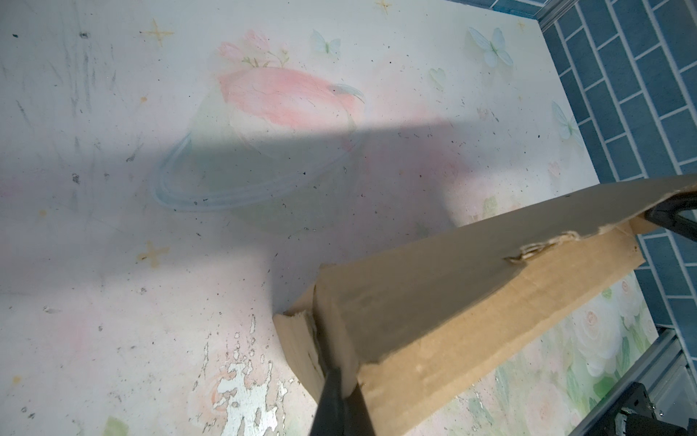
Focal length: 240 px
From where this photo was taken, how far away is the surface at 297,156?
Looks like 29.0 cm.
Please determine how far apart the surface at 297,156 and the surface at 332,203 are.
Around 6.6 cm.
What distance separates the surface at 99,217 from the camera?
21.2 cm.
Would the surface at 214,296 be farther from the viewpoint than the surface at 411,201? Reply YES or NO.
NO.
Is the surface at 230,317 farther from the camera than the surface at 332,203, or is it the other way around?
The surface at 332,203.
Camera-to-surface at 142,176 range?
22.9 cm.
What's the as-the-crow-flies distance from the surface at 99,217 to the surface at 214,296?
About 11.6 cm, straight-line.
